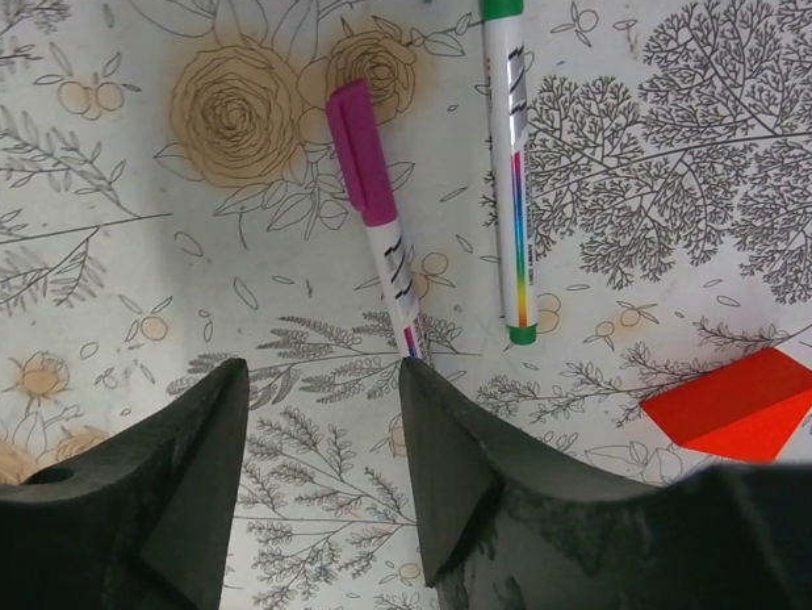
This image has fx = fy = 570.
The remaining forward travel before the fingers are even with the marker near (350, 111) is 0.062 metres.
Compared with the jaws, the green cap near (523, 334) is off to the right.
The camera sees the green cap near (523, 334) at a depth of 0.186 metres.
